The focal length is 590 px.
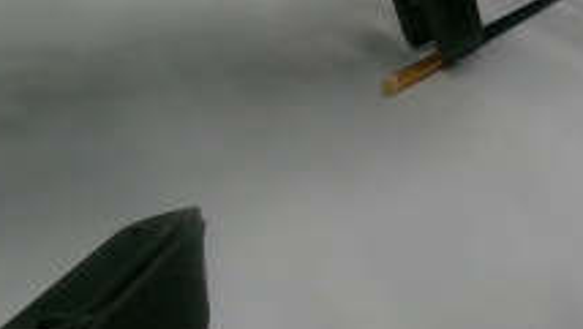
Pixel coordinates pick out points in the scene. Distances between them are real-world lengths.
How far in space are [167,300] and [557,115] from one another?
0.232 meters

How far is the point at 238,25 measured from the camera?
14.72 inches

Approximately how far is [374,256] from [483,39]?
159mm

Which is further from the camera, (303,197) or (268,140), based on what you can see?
(268,140)

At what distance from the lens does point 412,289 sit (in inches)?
8.00

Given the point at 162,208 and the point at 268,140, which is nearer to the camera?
the point at 162,208

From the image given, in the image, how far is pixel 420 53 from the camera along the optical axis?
31.9 cm

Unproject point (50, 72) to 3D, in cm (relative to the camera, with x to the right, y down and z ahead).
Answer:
(-13.3, -5.1, 36.5)

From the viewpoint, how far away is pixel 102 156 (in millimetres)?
294

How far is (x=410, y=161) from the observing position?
0.255 m

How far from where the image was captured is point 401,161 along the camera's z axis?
256 mm

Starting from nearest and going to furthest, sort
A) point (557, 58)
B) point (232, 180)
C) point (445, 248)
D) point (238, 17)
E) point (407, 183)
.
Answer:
point (445, 248), point (407, 183), point (232, 180), point (557, 58), point (238, 17)

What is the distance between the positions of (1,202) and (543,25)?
286 millimetres

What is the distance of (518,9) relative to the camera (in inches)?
13.11

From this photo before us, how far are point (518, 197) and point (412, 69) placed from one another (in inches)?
3.83

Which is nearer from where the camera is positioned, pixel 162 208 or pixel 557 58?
pixel 162 208

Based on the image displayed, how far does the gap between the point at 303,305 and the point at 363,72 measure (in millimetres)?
149

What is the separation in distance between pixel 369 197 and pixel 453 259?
4.8 cm

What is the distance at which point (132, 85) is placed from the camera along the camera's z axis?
34.0 centimetres

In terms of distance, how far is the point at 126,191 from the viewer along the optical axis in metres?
0.272

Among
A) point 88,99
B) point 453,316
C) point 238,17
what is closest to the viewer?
point 453,316

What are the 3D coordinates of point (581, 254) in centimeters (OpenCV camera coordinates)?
(10.5, 3.2, 20.0)

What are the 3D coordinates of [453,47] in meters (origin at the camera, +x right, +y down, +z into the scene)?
(0.079, -0.057, 0.285)
